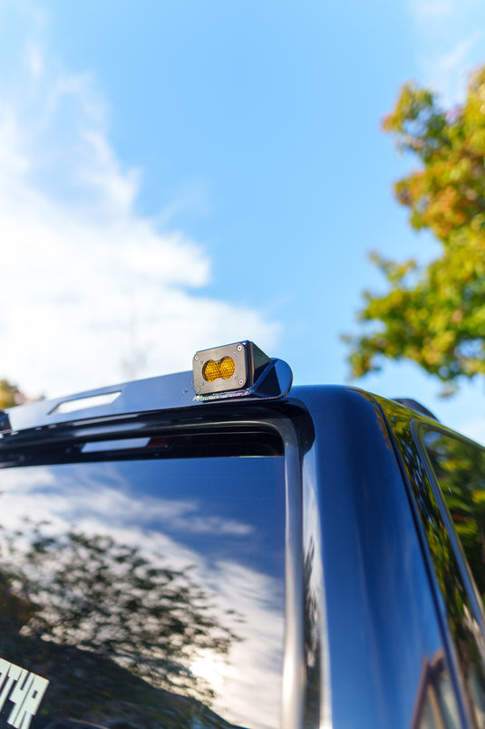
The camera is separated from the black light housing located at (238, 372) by 105 cm.
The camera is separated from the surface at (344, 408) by 106 cm.
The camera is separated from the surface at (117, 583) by 113 cm.
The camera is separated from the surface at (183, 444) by 120 cm.
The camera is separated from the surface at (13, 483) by 142 cm.
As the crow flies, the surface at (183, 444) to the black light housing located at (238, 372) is 20 cm.
